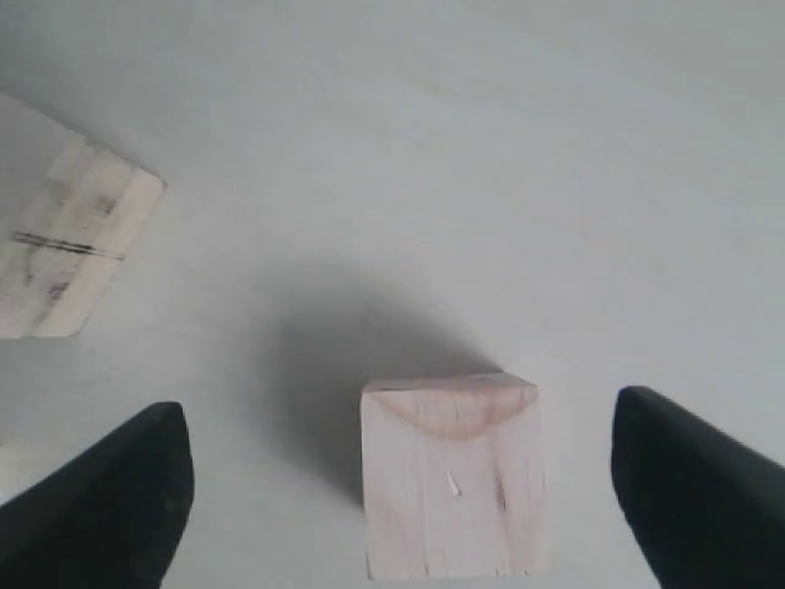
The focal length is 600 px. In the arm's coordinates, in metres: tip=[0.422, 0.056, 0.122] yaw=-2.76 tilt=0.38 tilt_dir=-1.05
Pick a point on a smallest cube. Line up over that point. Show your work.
Smallest cube: pixel (454, 471)
Going straight down, the gripper lands at: (405, 352)
Offset right in the image ≈ 0.018 m
Offset up in the image ≈ -0.031 m
Image right, in the arm's axes = (cos(yaw), sin(yaw)) = (cos(-2.76), sin(-2.76)) = (-0.928, -0.372)
Image up, in the arm's axes = (-sin(yaw), cos(yaw)) = (0.372, -0.928)
Move = offset right · image right + offset up · image up = 0.018 · (-0.928, -0.372) + (-0.031) · (0.372, -0.928) = (-0.028, 0.022) m
Target = tip + move = (0.422, 0.056) + (-0.028, 0.022) = (0.394, 0.078) m
Distance to move = √((-0.028)² + 0.022²) = 0.036 m
Already lined up (within 0.02 m)? 0.036 ≥ 0.02, so no
